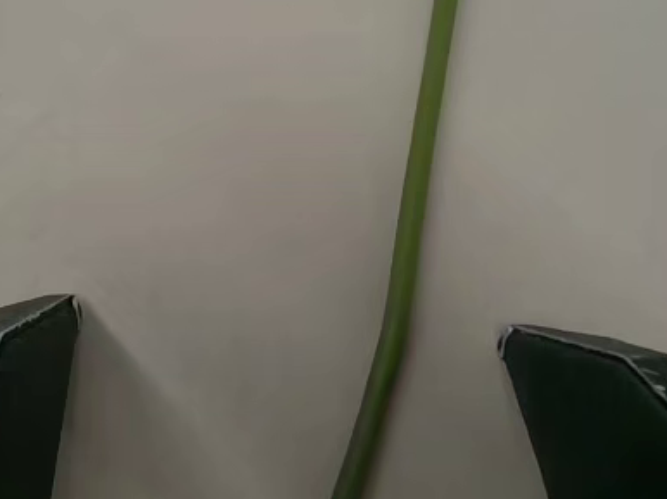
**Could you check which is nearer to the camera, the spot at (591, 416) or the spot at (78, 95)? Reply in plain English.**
The spot at (591, 416) is nearer the lens.

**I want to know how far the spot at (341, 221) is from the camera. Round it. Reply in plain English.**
Somewhere near 0.11 m.

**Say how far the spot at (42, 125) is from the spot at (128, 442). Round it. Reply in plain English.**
approx 0.05 m

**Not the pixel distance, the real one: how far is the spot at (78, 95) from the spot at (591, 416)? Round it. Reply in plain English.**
Straight line: 0.09 m.

